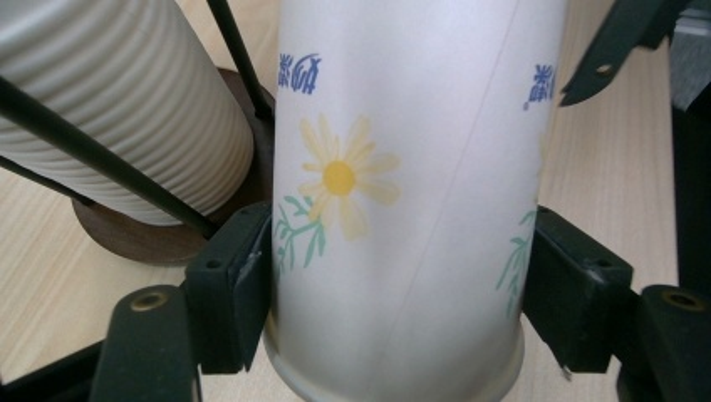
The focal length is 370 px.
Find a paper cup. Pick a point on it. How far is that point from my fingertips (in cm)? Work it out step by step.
Where the fingertips would meet: at (386, 225), depth ≈ 11.4 cm
Paper cup: at (416, 96), depth ≈ 4.9 cm
Forward = object depth - fingertip depth = 4.9 - 11.4 = -6.5 cm
Right of the fingertips ≈ -0.1 cm
Down from the fingertips ≈ -2.2 cm
Straight-line distance = √(forward² + right² + down²) = √((-6.5)² + (-0.1)² + (-2.2)²) = 6.9 cm
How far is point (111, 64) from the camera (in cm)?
9.0
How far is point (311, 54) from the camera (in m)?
0.05
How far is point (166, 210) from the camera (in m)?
0.13
